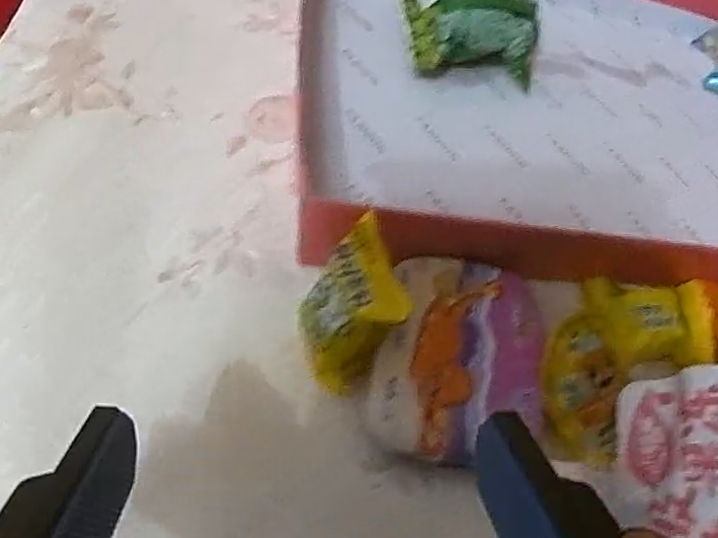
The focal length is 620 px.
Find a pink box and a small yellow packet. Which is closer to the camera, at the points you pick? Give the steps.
Pink box: at (622, 171), depth ~ 22.4 cm
Small yellow packet: at (357, 299), depth ~ 14.7 cm
Comparison: 14.7 < 22.4
Closer to the camera: small yellow packet
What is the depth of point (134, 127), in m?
0.216
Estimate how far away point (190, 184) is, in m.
0.204
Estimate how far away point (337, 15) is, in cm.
25.8
